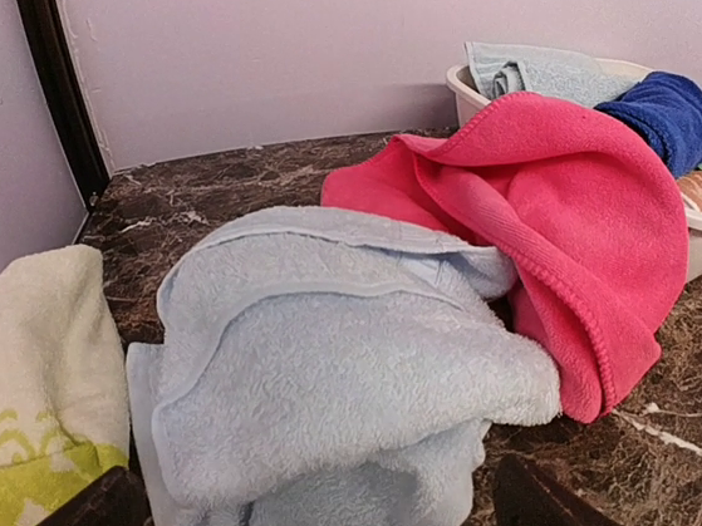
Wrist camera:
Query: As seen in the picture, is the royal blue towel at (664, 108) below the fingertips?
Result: no
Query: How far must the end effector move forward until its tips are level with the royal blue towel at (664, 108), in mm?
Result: 136 millimeters
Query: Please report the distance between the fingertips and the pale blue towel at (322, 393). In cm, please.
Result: 5.0 centimeters
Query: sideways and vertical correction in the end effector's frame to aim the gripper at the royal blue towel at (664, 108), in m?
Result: 0.200 meters right; 0.096 meters up
